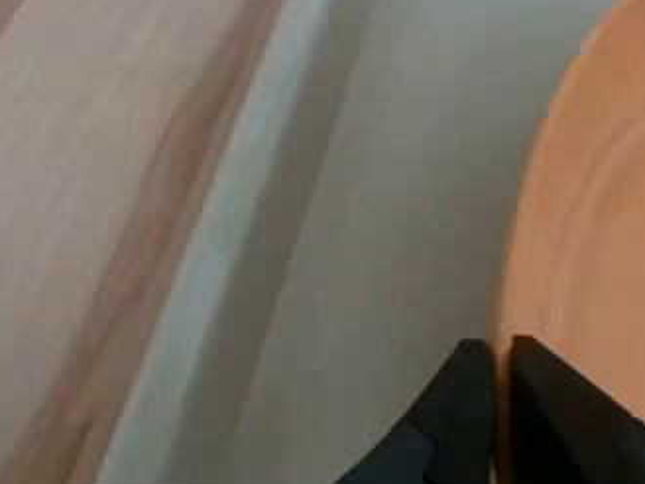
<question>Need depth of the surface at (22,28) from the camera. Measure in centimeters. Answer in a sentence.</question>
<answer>The range from the camera to the surface at (22,28) is 14.7 centimeters.</answer>
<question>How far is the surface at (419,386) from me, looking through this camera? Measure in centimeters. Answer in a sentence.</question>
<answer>The depth of the surface at (419,386) is 14.8 centimeters.</answer>
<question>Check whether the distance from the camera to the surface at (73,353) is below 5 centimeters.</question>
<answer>No</answer>
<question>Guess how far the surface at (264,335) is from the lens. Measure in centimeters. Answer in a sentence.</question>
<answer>The camera sees the surface at (264,335) at a depth of 14.2 centimeters.</answer>
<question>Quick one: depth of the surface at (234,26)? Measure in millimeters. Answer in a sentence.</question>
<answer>The surface at (234,26) lies at roughly 160 millimeters from the camera.</answer>
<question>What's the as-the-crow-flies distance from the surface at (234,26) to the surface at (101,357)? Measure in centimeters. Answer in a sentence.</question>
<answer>Taking depth into account, the surface at (234,26) and the surface at (101,357) are 8.3 centimeters apart.</answer>
